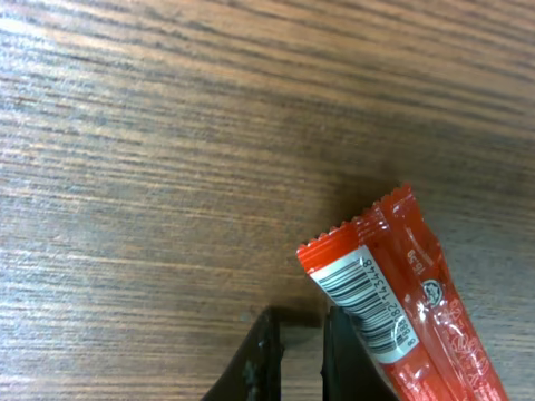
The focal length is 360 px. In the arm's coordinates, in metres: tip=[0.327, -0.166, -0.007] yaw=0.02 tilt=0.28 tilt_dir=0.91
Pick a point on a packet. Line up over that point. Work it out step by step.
Packet: pixel (375, 262)
Spot straight below the gripper: (298, 318)
Gap right in the image ~ 0.017 m
Gap up in the image ~ 0.020 m
Image right, in the arm's axes = (cos(yaw), sin(yaw)) = (cos(0.02), sin(0.02)) = (1.000, 0.020)
Image up, in the arm's axes = (-sin(yaw), cos(yaw)) = (-0.020, 1.000)
Move = gap right * image right + gap up * image up = 0.017 * (1.000, 0.020) + 0.020 * (-0.020, 1.000) = (0.017, 0.020) m
New position = tip + move = (0.327, -0.166) + (0.017, 0.020) = (0.344, -0.146) m
Length of the move = sqrt(0.017**2 + 0.020**2) = 0.026 m
Lined up before the move (within 0.02 m)? 0.026 >= 0.02, so no
